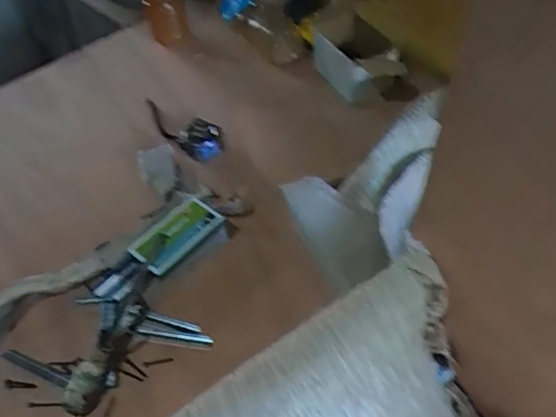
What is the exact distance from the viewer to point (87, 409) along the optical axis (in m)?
0.605

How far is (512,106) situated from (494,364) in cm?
23.0

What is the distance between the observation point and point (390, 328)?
0.449m

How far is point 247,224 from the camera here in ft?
2.478

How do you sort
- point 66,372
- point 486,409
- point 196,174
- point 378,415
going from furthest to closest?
1. point 196,174
2. point 66,372
3. point 486,409
4. point 378,415

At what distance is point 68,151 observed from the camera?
113.6cm

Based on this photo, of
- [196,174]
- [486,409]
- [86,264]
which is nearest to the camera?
[486,409]

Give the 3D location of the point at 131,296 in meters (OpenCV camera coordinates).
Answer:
(-0.190, 0.114, 0.679)

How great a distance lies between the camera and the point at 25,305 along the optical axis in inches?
27.43

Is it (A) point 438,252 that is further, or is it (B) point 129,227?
(B) point 129,227

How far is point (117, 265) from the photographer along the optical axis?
2.305 feet

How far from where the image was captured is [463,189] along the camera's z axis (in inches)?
15.10

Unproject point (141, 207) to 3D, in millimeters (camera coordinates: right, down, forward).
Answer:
(-233, -2, 898)

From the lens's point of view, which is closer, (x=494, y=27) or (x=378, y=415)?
(x=494, y=27)

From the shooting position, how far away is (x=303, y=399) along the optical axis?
1.336 ft

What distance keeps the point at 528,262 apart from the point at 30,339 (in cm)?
59.7

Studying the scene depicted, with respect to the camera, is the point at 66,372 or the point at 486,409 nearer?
the point at 486,409

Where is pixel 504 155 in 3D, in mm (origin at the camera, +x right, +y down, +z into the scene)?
(151, -35, 351)

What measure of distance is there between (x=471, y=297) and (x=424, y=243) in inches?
2.29

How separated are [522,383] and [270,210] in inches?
15.81

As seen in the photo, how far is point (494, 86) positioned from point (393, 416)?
0.899ft

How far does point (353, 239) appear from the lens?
2.271 ft

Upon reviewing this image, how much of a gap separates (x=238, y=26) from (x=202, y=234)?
0.496m
